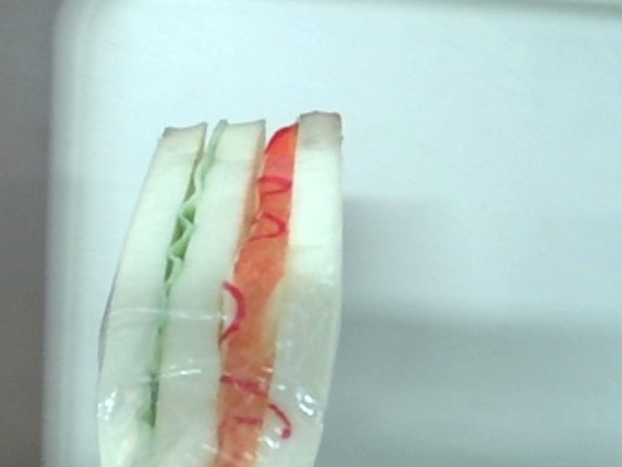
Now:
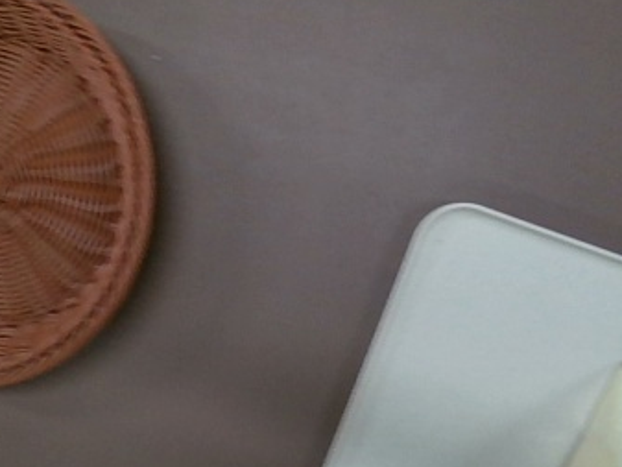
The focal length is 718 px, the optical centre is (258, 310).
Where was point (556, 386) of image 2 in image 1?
[375, 240]
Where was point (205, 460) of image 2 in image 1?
out of view
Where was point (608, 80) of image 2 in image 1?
out of view
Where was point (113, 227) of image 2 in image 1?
out of view
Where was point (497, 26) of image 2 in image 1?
out of view
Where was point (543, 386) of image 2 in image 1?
[355, 246]
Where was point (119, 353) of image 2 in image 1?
out of view
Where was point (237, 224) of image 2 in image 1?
out of view
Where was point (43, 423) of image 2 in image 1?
out of view
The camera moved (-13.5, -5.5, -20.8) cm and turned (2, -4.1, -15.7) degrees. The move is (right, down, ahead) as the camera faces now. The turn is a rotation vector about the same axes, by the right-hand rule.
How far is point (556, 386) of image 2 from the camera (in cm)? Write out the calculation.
Same point in image 1: (375, 240)
Lens distortion: small
Without the rotation = (375, 240) rotated by (-2, 4.1, 15.7) degrees = (439, 306)
Shift in x = 439 - 556 = -117 px
Pixels from centre = 439 - 258 = 181 px
Depth = (focal length × move right - pixels from centre × move ahead) / shift = (718 × (-13.5) - 181 × (-20.8)) / (-117) = (-9693 - (-3764.8)) / (-117) = -5928.2 / (-117) = 50.7 cm
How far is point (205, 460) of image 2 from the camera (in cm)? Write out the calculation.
Same point in image 1: out of view, so can't triangulate
Depth by eye ≈ 54.9 cm
